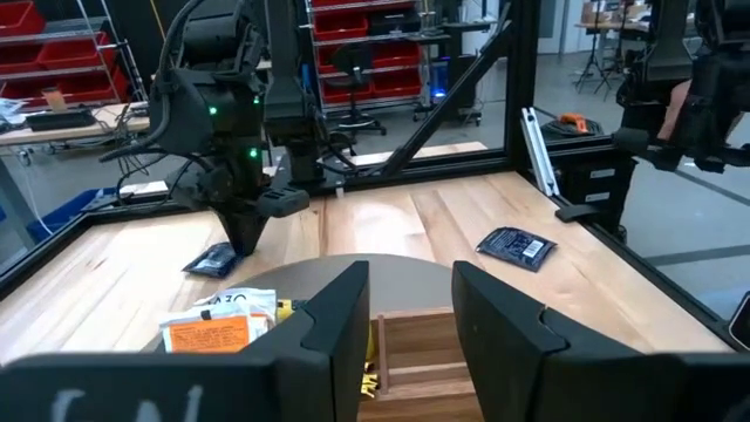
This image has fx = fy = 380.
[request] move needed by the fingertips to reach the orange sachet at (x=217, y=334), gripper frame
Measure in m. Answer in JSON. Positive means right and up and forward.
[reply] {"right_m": -0.122, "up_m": -0.112, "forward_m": 0.120}
